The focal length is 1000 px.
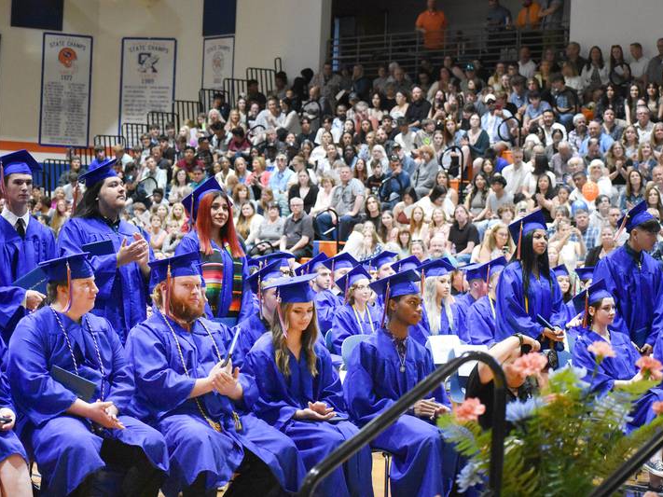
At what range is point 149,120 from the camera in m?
23.2

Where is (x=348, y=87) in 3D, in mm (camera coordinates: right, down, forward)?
(317, -3053, 18956)

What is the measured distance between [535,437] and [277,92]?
1788 cm

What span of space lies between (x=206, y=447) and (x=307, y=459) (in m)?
0.56

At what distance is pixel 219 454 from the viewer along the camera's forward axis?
459 centimetres

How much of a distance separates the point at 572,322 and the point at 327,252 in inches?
238

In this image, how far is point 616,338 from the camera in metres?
6.71

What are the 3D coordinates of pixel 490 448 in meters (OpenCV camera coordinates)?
(0.45, 0.57, 2.85)

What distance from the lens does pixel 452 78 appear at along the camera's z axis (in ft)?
56.2

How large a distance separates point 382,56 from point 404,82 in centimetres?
230

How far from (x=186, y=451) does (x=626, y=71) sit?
12210 millimetres

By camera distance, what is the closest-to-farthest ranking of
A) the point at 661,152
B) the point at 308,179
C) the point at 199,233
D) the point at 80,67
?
the point at 199,233
the point at 661,152
the point at 308,179
the point at 80,67

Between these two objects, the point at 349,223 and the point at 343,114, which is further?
the point at 343,114

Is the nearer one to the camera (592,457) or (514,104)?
(592,457)

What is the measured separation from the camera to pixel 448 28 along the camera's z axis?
66.9ft

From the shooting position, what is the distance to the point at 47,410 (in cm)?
448

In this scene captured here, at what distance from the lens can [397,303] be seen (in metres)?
5.53

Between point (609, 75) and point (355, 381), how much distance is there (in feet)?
37.2

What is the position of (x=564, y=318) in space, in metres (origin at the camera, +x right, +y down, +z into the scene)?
(1.80, 0.54, 7.74)

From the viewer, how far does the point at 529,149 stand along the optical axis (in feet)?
43.4

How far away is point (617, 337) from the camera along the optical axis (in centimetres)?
672

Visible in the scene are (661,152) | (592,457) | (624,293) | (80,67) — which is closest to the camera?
(592,457)

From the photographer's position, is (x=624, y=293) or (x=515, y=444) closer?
(x=515, y=444)
